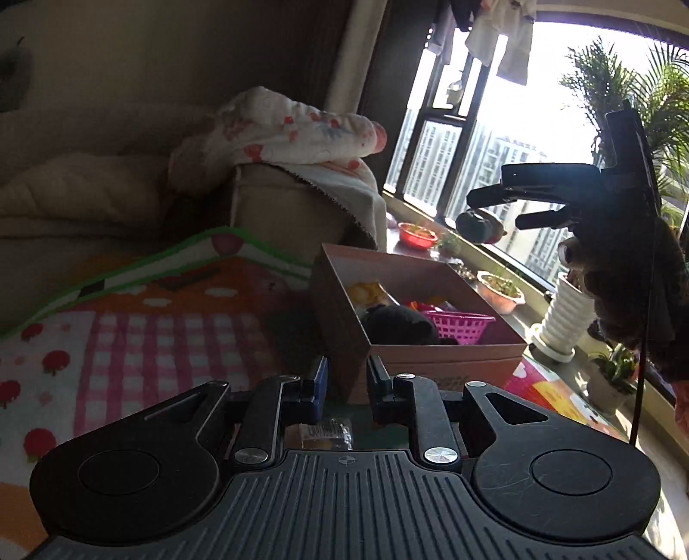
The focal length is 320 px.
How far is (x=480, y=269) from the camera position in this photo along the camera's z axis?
2302 millimetres

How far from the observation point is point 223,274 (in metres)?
0.397

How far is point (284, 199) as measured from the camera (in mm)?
443

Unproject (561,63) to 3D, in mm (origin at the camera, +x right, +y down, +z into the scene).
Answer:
(1553, -1580, 1498)

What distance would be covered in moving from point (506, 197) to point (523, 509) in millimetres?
245

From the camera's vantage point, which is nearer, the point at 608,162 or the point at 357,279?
the point at 357,279

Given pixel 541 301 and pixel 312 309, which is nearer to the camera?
pixel 312 309

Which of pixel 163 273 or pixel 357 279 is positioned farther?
pixel 357 279

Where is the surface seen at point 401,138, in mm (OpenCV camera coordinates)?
(626, -1603, 3266)

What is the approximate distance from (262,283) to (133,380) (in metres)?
0.219

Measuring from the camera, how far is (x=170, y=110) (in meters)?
0.779

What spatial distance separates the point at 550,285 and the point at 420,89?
2386 mm

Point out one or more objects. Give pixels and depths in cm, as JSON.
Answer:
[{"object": "cardboard box", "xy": [448, 351], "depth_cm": 26.6}]

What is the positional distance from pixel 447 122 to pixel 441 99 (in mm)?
278

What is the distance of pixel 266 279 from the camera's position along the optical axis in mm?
417

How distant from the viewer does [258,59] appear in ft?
3.126

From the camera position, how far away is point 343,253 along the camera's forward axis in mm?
407

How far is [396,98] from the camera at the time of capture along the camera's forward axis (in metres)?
0.968
